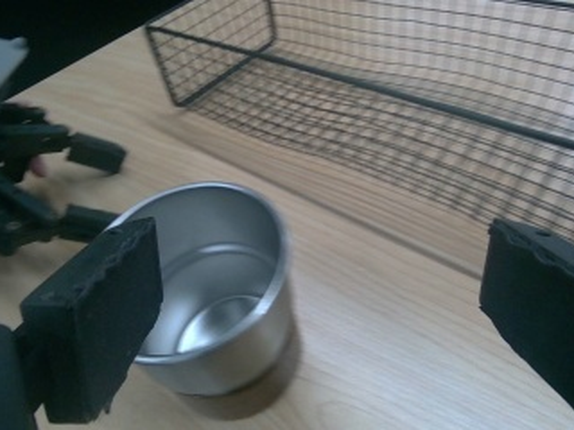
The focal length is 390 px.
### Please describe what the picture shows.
The picture shows a silver metal cup and a dark wire basket on a light wood-grained surface, with dark gripper parts visible at the edges.

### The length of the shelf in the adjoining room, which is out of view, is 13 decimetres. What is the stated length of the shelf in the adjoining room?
The stated length of the shelf is 13 decimetres.

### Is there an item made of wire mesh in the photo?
Yes, there is an item made of wire mesh in the photo.

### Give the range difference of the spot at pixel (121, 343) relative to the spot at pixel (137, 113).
-30.4 cm

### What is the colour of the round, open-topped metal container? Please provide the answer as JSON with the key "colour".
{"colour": "silver"}

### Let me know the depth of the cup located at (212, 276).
20.6 cm

